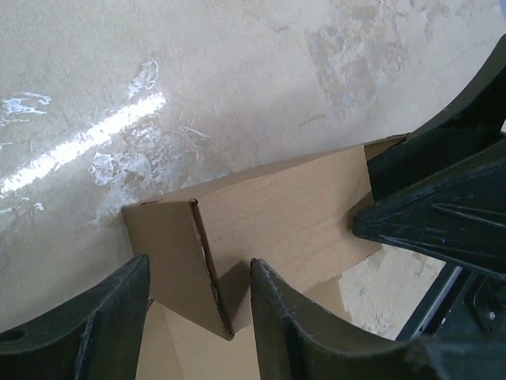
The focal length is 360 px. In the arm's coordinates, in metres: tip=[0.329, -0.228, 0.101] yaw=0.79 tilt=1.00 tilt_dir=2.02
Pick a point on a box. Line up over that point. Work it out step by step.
Box: at (284, 213)
Spot straight below the gripper: (198, 264)
Gap right in the picture ≈ 0.037 m
Gap up in the picture ≈ 0.021 m
Picture right, in the arm's axes = (cos(yaw), sin(yaw)) = (cos(0.79), sin(0.79)) = (0.704, 0.710)
Picture up, in the arm's axes = (-sin(yaw), cos(yaw)) = (-0.710, 0.704)
Move = gap right · picture right + gap up · picture up = 0.037 · (0.704, 0.710) + 0.021 · (-0.710, 0.704) = (0.011, 0.041) m
Goal = tip + move = (0.329, -0.228) + (0.011, 0.041) = (0.340, -0.187) m
Length of the move = √(0.011² + 0.041²) = 0.042 m
Lined up to begin with (within 0.02 m)? 0.042 ≥ 0.02, so no
